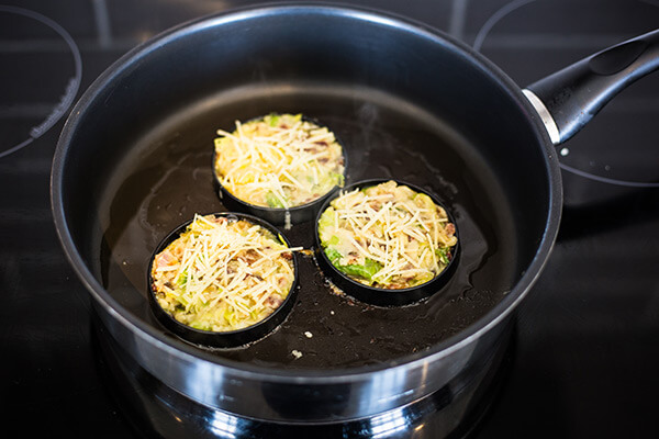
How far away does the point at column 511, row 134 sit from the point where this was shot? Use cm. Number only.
62.7
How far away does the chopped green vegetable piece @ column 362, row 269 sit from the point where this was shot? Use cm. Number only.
59.5
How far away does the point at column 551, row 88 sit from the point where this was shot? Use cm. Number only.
60.9
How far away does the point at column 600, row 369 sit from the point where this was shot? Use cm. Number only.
56.0
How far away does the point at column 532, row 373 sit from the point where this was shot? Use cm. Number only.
55.7
